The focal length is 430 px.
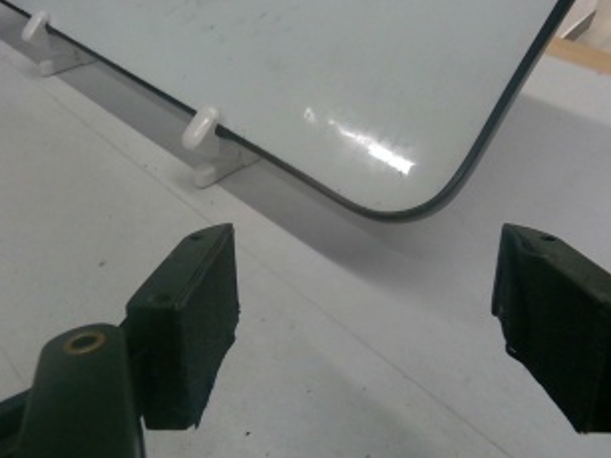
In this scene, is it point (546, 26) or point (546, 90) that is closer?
point (546, 26)

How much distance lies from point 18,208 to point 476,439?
222mm

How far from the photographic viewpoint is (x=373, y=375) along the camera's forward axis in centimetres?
15.3

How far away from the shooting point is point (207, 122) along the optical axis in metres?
0.201

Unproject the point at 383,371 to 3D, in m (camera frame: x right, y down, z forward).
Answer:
(0.028, 0.051, 0.154)

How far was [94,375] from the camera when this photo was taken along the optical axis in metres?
0.060

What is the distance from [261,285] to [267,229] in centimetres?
3.2

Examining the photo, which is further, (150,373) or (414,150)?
(414,150)

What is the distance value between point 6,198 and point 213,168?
10.1cm

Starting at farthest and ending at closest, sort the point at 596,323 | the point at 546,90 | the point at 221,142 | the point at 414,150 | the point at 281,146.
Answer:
the point at 546,90
the point at 221,142
the point at 281,146
the point at 414,150
the point at 596,323

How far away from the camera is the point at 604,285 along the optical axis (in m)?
0.070

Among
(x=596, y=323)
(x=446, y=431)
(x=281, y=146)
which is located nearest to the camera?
(x=596, y=323)

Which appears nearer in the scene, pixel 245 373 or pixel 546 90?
pixel 245 373

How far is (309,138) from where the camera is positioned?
184 mm

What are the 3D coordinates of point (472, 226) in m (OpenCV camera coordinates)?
(0.080, -0.001, 0.202)

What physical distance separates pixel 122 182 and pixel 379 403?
0.165 meters

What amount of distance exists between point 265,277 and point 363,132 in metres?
0.072

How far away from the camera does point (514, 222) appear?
0.670ft

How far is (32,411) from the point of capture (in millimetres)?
54

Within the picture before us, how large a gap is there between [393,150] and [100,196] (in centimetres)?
14.6

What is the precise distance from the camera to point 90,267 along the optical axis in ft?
0.618

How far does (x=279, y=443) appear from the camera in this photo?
0.138 meters

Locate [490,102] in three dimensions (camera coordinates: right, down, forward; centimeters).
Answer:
(6.7, -4.6, 15.3)
